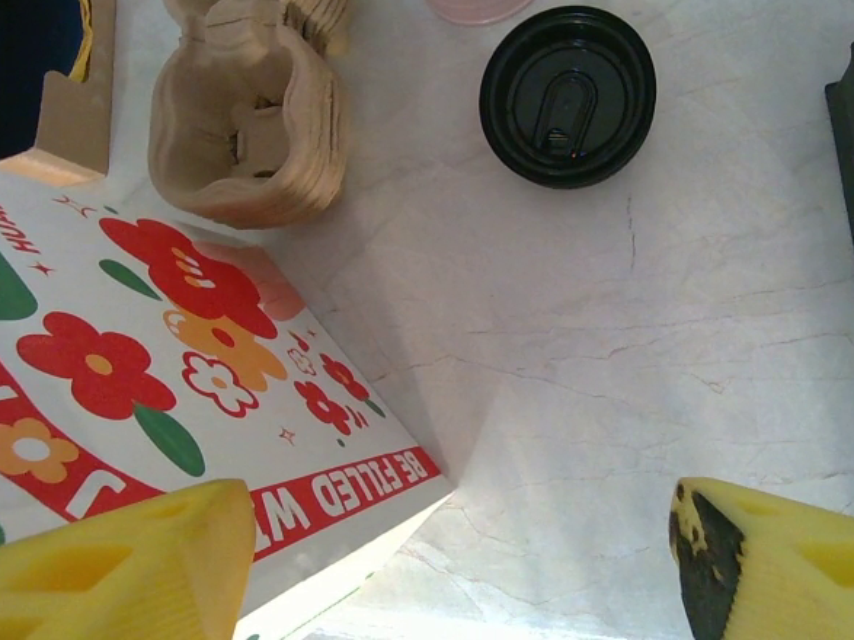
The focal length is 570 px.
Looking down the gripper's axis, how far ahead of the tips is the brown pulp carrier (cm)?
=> 30.0 centimetres along the approach axis.
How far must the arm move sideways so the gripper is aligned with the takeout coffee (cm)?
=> It's 6.0 centimetres to the right.
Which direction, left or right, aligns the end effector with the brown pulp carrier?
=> The brown pulp carrier? left.
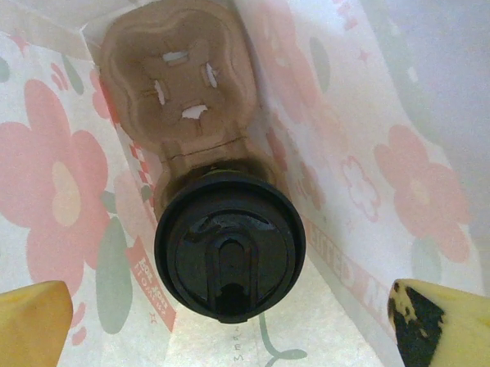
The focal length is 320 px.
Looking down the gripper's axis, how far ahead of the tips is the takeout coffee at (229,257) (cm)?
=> 7.0 centimetres along the approach axis.
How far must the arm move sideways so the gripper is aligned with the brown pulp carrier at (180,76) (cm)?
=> It's 4.0 centimetres to the left.
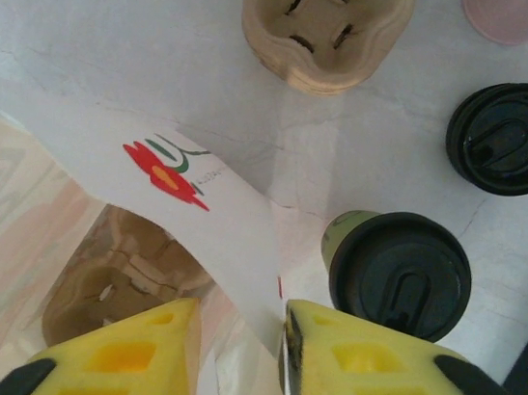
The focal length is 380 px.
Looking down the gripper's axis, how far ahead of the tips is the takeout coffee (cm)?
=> 11.0 centimetres along the approach axis.
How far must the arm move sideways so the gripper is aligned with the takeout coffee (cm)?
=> It's 9.7 centimetres to the right.
